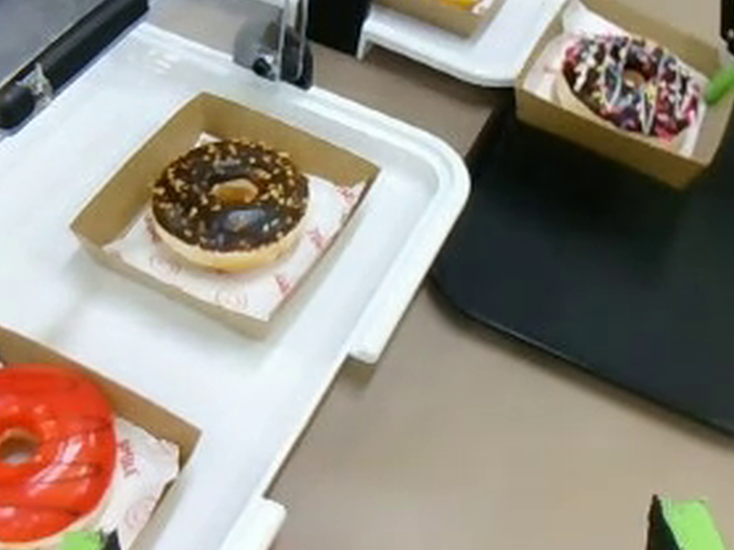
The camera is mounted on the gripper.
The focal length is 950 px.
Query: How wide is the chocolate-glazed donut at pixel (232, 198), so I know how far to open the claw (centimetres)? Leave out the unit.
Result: 8.9
